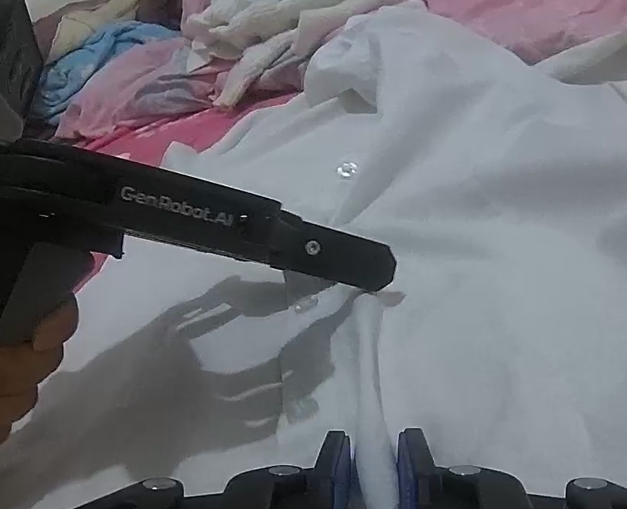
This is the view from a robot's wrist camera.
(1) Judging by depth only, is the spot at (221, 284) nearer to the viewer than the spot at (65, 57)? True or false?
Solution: True
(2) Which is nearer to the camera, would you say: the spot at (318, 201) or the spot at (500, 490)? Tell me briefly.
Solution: The spot at (500, 490) sits closer.
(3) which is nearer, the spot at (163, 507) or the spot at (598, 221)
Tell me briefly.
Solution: Looks like the spot at (163, 507).
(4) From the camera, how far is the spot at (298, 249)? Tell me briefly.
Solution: It's about 19.5 cm away.
